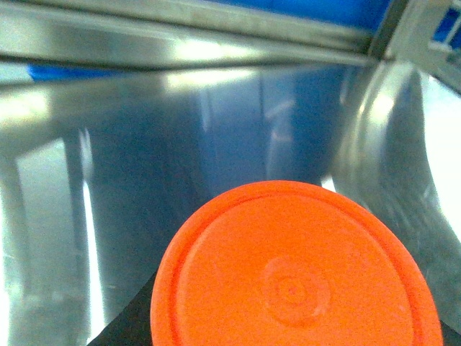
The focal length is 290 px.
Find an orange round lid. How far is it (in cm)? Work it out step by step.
Location: (335, 293)
Edge pixels: (161, 263), (415, 263)
Span in the image = 415 - 161 = 254 px
Physical span ~ 5.7 cm
Depth = focal length * physical span / span in the image = 290 * 5.7 / 254 = 6.5 cm
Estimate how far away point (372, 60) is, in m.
0.455
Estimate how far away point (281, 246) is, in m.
0.064
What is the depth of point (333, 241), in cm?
6.5
